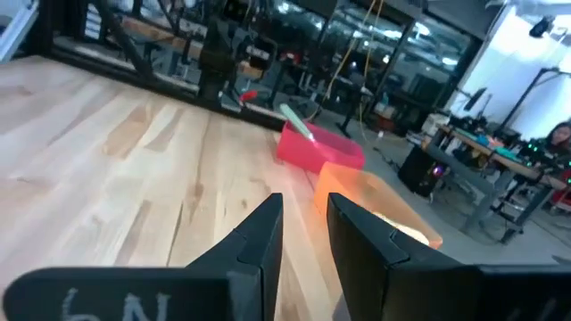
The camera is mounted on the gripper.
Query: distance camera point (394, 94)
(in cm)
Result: 507.7 cm
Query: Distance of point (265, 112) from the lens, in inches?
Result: 32.4 in
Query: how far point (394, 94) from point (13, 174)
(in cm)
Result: 539.2 cm
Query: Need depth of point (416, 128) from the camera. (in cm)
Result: 542.4 cm
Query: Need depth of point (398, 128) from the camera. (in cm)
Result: 537.5 cm
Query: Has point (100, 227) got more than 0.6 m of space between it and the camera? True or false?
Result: false
